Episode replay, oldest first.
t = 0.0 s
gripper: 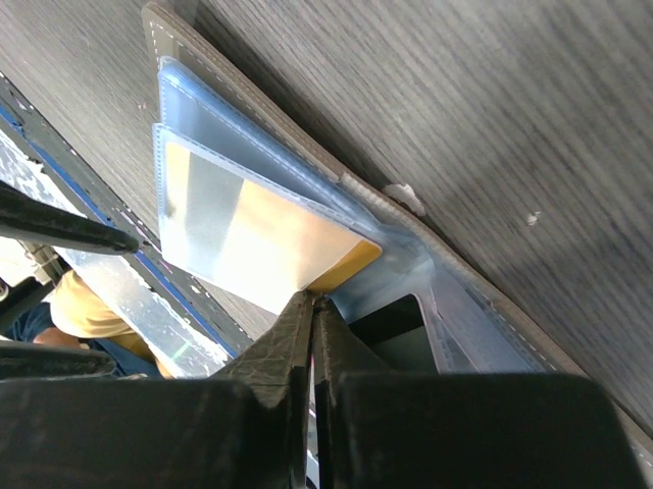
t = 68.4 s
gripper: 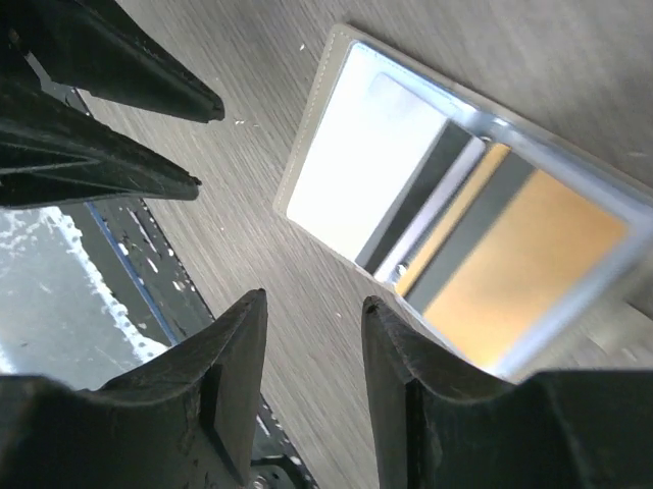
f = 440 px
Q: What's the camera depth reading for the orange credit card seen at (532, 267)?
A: 17.1 cm
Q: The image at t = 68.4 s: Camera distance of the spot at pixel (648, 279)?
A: 16.8 cm
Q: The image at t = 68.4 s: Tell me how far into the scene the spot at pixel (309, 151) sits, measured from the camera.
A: 21.5 cm
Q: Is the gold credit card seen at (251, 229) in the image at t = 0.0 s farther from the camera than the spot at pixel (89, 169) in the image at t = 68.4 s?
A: no
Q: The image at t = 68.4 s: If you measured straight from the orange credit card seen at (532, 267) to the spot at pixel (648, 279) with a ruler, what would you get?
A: 4.4 cm
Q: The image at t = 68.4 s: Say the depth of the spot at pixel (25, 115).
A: 12.9 cm
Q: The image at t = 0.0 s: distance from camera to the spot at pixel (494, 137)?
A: 7.3 cm
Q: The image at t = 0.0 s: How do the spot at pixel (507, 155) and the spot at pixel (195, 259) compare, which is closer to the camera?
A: the spot at pixel (507, 155)
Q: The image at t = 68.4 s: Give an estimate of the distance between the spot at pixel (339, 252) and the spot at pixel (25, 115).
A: 14.4 cm
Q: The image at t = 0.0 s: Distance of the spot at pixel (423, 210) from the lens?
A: 9.5 cm
